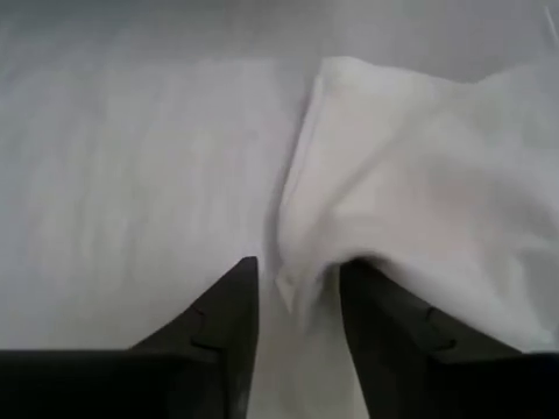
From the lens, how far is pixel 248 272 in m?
0.093

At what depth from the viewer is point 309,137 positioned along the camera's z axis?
15.3 cm

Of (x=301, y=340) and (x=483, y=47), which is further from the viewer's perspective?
(x=483, y=47)

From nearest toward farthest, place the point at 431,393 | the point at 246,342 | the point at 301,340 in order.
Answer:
the point at 431,393 → the point at 246,342 → the point at 301,340

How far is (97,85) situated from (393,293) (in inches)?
5.42

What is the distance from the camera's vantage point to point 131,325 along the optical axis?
0.423ft

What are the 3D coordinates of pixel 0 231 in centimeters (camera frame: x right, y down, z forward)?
(-9.9, 0.8, 12.9)

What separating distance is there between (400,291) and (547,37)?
19.0 centimetres

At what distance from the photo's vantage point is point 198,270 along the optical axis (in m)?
0.138

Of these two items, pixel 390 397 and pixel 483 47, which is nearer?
pixel 390 397

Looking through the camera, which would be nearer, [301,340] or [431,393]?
[431,393]

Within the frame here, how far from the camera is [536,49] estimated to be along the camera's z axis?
191 millimetres

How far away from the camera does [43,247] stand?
131 mm

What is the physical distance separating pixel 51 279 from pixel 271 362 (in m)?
0.081

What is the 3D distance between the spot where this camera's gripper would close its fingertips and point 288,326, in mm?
30

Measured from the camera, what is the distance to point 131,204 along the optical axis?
0.140 meters

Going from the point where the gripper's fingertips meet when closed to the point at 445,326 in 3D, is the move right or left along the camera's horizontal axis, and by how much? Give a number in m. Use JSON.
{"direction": "right", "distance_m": 0.023}

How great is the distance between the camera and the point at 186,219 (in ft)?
0.466

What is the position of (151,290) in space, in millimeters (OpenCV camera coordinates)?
(-46, 29, 133)

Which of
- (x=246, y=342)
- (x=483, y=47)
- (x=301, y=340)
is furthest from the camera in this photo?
(x=483, y=47)

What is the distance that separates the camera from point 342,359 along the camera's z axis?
0.128 metres

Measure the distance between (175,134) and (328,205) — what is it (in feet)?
0.219

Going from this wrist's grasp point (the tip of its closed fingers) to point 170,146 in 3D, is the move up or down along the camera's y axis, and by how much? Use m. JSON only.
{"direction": "up", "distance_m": 0.044}

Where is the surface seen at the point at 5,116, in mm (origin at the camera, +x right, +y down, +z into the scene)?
(-105, -35, 140)

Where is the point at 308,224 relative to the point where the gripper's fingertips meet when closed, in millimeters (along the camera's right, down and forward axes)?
(4, -14, 31)

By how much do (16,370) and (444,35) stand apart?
0.210m

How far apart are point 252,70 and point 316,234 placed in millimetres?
78
